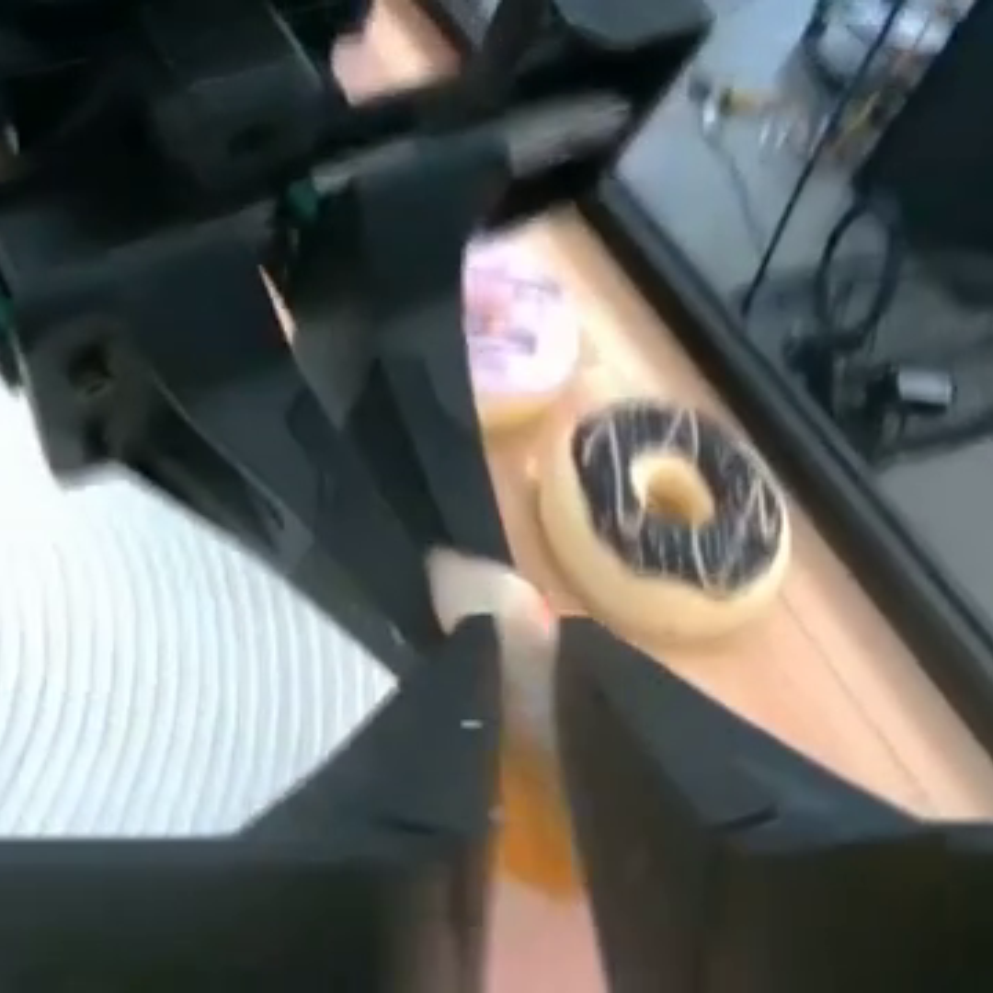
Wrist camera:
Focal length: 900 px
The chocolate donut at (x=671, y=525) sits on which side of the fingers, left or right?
right

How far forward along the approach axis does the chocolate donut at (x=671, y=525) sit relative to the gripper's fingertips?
around 0.153 metres

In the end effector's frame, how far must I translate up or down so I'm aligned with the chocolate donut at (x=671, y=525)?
down 0.044 metres

